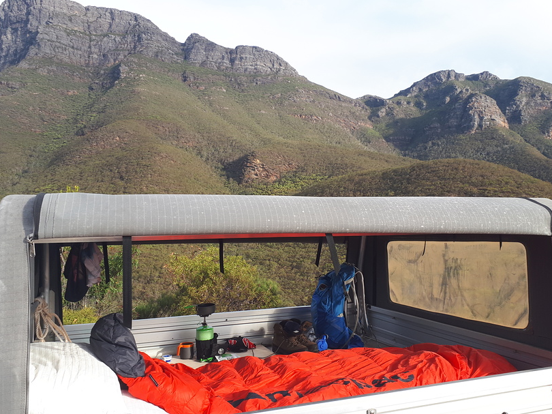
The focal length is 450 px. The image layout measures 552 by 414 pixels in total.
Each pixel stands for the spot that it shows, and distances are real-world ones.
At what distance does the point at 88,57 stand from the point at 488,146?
4498cm

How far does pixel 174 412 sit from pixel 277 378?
2.50 ft

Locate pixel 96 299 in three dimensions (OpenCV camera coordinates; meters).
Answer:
(-4.03, 2.06, 10.01)

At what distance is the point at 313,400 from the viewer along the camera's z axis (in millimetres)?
2202

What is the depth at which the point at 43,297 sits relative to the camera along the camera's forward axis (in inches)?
116

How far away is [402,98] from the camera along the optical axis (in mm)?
64595

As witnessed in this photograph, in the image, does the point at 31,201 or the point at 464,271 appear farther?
the point at 464,271

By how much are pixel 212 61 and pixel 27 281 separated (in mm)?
62814

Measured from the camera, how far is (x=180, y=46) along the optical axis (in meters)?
62.5

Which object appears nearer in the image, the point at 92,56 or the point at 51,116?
the point at 51,116

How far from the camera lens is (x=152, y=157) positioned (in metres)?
29.3

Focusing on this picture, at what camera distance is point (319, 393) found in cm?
225

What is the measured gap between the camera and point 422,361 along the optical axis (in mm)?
2819

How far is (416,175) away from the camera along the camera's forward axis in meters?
24.7

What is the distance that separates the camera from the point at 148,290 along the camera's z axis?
12085 millimetres

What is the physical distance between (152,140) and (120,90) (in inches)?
535

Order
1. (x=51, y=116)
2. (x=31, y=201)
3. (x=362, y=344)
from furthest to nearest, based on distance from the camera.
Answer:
(x=51, y=116), (x=362, y=344), (x=31, y=201)

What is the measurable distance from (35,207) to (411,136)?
53.2 m

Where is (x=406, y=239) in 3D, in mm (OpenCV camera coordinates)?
(1174, 295, 4050)

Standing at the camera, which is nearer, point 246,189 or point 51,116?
point 246,189

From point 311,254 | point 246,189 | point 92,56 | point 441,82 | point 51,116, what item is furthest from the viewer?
point 441,82

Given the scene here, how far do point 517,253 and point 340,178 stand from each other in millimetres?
25046

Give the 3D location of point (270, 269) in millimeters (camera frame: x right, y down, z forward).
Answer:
(-199, 2109, 15245)
